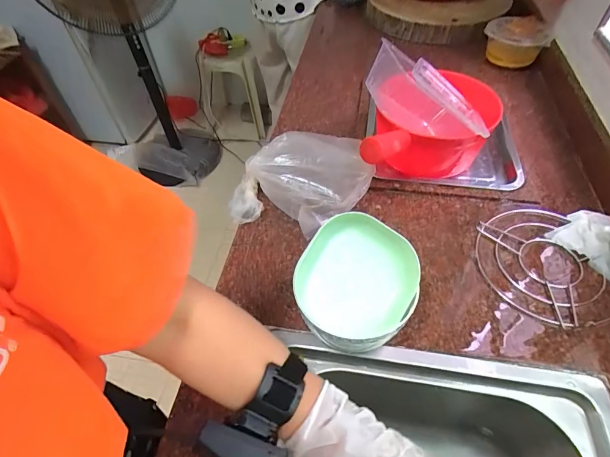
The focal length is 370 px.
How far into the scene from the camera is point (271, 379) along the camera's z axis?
0.29 metres

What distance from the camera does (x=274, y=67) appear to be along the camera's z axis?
1552 millimetres

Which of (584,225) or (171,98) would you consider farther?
(171,98)

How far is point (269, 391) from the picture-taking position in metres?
0.28

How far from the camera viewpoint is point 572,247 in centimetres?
51.4

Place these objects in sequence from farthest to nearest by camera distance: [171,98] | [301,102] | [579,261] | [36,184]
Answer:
[171,98]
[301,102]
[579,261]
[36,184]

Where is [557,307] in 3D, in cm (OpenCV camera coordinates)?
(32.0, 10.0, 46.4)

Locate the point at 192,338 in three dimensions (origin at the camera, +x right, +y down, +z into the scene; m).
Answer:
(-0.088, 0.086, 0.286)

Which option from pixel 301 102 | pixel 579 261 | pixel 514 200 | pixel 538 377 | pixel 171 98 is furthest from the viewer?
pixel 171 98

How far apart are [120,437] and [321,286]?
22.4cm

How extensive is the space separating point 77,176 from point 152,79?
64.06 inches

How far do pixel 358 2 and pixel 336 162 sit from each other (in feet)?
2.44

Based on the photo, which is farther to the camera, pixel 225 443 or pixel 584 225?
pixel 584 225

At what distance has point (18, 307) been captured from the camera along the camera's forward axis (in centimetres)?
20.0

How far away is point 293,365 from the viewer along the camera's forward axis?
306mm

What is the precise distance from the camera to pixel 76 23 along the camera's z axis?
1320mm

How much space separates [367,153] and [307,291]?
212 mm

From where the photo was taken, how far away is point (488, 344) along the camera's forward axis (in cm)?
44.0

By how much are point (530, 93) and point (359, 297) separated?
0.66m

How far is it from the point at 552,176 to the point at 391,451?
53.6 centimetres

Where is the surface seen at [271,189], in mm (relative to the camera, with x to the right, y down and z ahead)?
(-51, -58, 548)

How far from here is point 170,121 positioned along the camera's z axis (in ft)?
6.26
